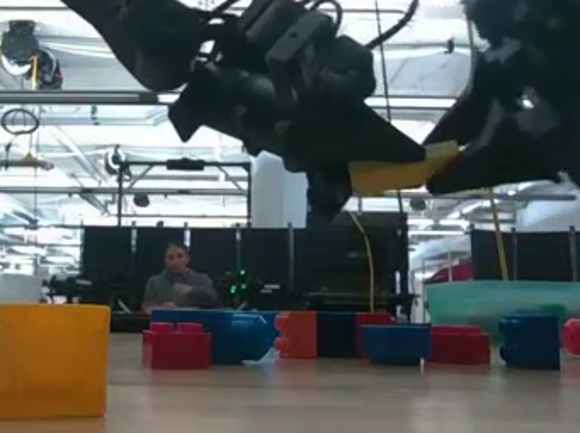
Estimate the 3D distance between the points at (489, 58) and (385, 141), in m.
0.09
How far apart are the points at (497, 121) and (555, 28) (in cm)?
5.2
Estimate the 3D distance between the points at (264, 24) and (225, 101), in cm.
8.2
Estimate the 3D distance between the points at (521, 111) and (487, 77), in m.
0.09
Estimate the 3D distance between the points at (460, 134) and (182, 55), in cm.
22.3
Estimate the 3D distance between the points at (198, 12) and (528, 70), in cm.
24.5
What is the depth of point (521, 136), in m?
0.28
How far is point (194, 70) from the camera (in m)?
0.51
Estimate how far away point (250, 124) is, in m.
0.43
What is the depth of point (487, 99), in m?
0.38
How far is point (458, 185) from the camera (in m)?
0.36
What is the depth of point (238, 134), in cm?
45.3
